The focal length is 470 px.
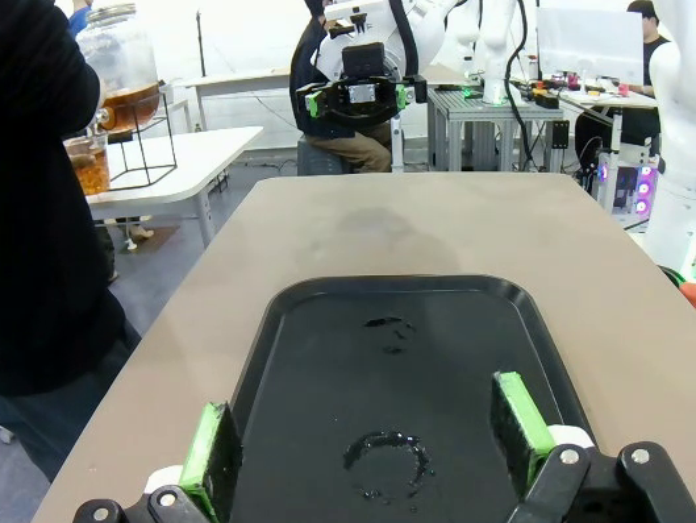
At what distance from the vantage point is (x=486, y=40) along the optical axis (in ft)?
7.214

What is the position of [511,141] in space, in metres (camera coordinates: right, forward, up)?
(0.836, 2.290, 0.620)

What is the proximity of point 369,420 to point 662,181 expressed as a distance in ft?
2.170

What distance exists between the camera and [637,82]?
1.932m

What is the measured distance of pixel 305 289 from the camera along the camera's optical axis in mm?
492

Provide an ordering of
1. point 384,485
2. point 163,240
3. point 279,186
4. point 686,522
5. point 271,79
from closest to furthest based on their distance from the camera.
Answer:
point 686,522 → point 384,485 → point 279,186 → point 163,240 → point 271,79

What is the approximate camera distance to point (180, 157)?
1.062 metres

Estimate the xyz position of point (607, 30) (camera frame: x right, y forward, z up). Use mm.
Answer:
(1285, 1930, 1162)

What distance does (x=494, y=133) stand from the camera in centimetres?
252.6

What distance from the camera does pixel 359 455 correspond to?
1.031 ft

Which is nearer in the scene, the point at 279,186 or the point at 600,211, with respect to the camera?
the point at 600,211

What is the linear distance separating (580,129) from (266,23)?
2.568m

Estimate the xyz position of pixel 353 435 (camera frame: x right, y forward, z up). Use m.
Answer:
(0.003, 0.331, -0.127)

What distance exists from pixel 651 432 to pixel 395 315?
0.261 m

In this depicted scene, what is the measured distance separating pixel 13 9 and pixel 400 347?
47.6 centimetres

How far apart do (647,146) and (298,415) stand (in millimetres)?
2775

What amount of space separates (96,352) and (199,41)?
12.234 ft

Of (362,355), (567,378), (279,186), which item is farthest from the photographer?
(279,186)

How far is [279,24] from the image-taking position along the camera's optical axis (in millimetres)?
3534

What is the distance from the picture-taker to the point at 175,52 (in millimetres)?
3611

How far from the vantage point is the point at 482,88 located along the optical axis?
8.548 feet

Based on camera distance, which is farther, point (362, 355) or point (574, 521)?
point (362, 355)

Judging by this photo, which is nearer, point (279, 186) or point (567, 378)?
point (567, 378)
